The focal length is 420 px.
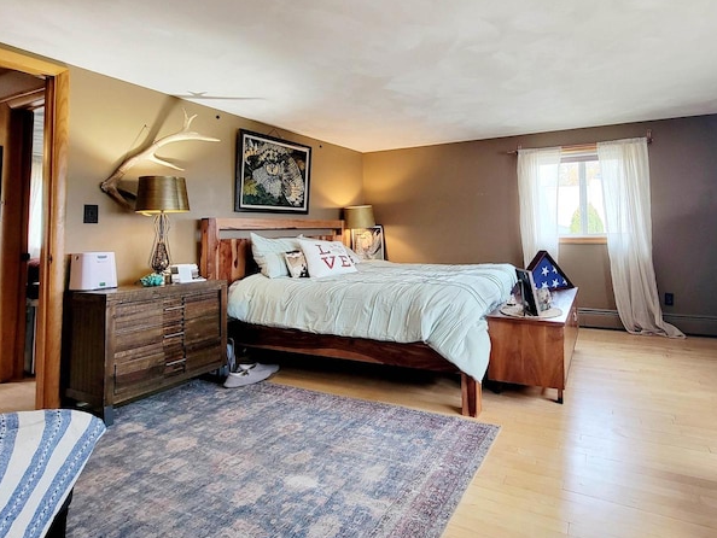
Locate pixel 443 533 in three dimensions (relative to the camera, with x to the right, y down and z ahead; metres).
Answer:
(0.31, 0.95, 1.52)

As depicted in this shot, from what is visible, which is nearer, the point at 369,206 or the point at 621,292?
the point at 621,292

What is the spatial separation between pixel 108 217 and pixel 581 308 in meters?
4.81

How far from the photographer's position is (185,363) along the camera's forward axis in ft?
9.65

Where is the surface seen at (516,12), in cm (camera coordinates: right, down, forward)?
(84, -137, 222)

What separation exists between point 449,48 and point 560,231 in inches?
121

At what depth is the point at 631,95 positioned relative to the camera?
11.8 feet

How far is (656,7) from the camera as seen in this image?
218cm

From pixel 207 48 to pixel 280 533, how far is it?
2653 millimetres

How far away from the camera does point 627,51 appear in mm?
2702

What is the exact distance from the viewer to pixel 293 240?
4201 millimetres

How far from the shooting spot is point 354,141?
536 centimetres

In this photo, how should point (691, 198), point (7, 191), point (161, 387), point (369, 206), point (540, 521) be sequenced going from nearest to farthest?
point (540, 521), point (161, 387), point (7, 191), point (691, 198), point (369, 206)

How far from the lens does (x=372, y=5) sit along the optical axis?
214cm

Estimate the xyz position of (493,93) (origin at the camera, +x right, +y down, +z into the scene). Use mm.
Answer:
(1132, -1476, 3516)

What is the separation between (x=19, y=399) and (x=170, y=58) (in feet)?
8.46

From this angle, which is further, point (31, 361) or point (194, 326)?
point (31, 361)

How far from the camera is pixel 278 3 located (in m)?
2.12

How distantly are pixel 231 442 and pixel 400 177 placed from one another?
4389 millimetres

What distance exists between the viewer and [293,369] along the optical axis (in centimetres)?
352

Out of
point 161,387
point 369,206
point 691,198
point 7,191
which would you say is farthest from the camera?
point 369,206

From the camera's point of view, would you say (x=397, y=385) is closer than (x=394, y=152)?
Yes

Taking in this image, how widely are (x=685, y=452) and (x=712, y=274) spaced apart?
3136 millimetres
